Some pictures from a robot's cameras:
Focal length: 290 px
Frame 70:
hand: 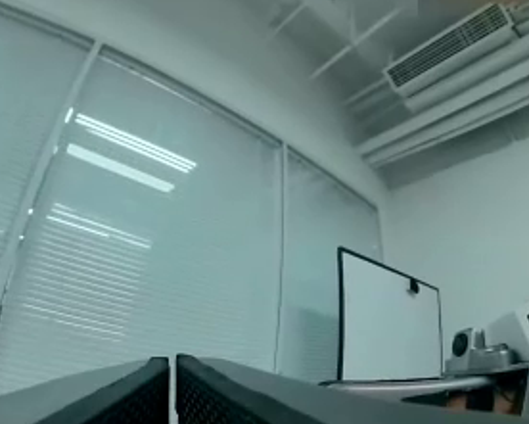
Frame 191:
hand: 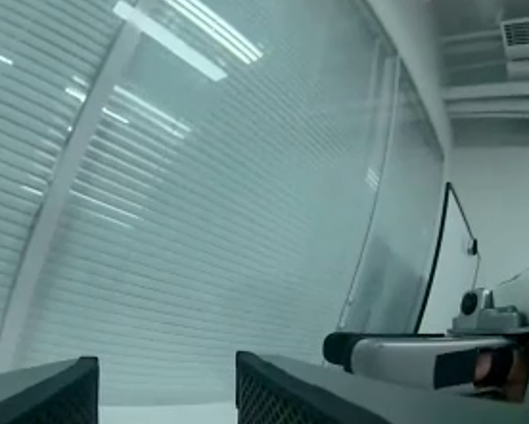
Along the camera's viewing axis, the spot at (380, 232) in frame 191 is 132.9 cm out.
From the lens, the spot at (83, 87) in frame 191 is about 40.2 cm away.
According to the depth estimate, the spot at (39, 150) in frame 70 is 71.8 cm from the camera.
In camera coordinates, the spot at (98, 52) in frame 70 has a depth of 96.3 cm.
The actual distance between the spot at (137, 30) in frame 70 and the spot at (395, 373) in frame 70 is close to 203.5 cm.
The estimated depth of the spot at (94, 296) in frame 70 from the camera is 74.6 cm.
